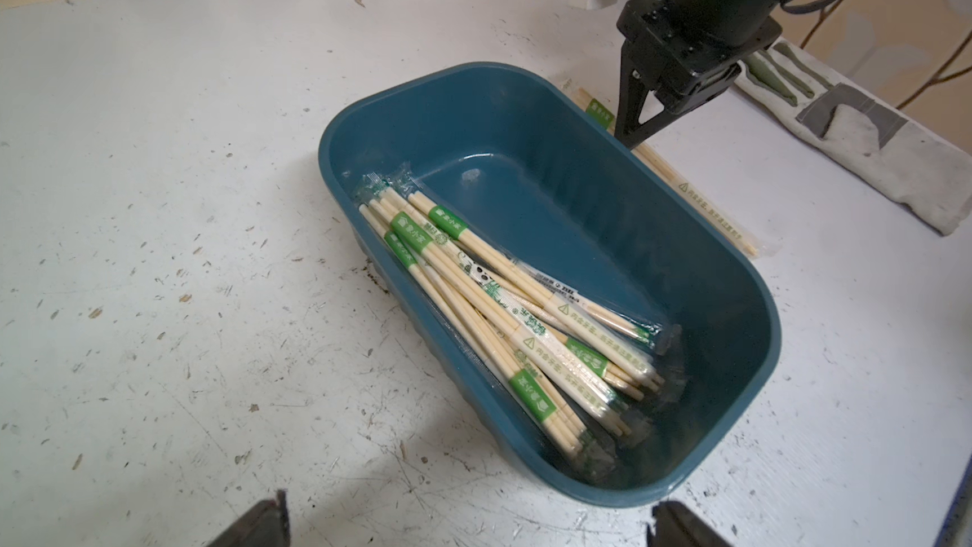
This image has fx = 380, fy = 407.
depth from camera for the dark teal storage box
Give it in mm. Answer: 314 mm
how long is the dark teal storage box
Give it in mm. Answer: 261 mm
